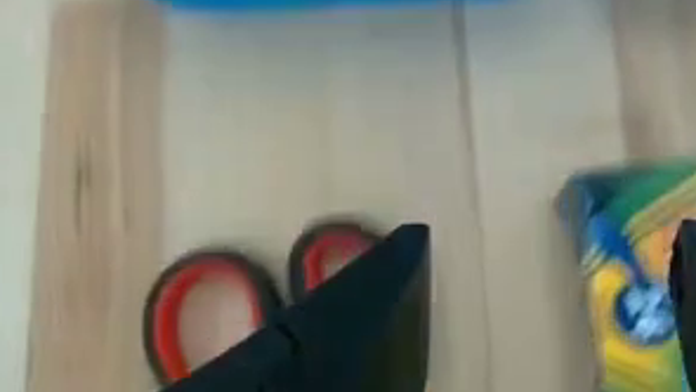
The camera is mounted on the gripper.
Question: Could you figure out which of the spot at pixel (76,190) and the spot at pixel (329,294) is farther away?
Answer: The spot at pixel (76,190)

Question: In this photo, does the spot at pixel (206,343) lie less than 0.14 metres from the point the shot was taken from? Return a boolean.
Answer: False

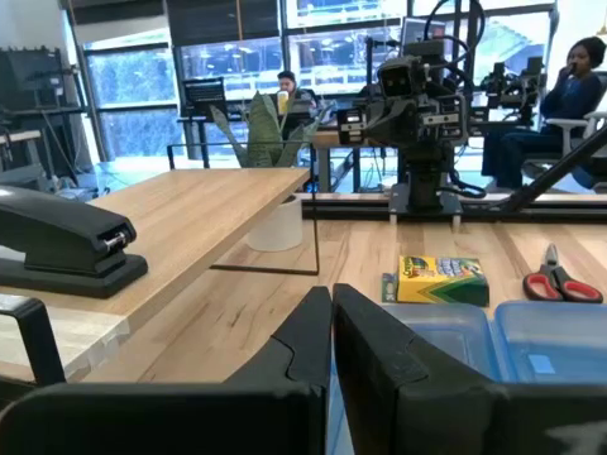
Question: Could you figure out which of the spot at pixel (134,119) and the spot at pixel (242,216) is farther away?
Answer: The spot at pixel (134,119)

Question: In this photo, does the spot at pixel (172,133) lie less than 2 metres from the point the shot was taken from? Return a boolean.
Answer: False

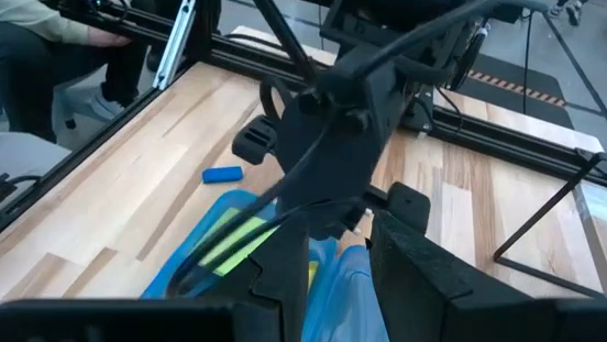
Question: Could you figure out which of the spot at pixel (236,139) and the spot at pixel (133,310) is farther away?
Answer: The spot at pixel (236,139)

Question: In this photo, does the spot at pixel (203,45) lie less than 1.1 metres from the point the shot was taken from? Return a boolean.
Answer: True

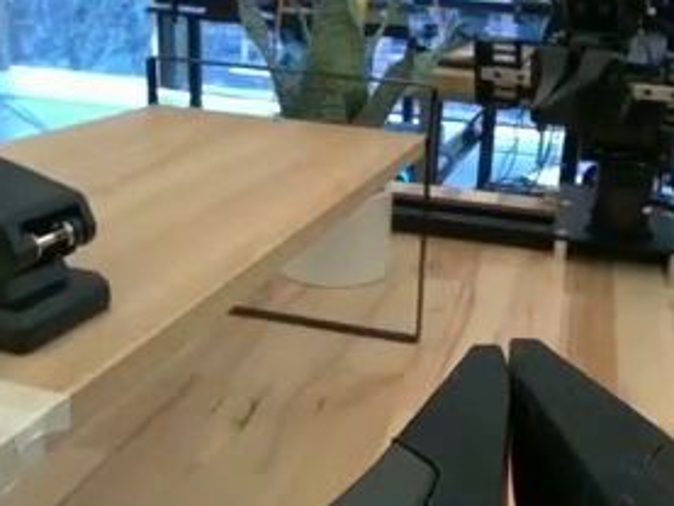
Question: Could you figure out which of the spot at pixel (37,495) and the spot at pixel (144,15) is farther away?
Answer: The spot at pixel (144,15)

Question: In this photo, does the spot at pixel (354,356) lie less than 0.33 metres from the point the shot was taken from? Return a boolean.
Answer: False

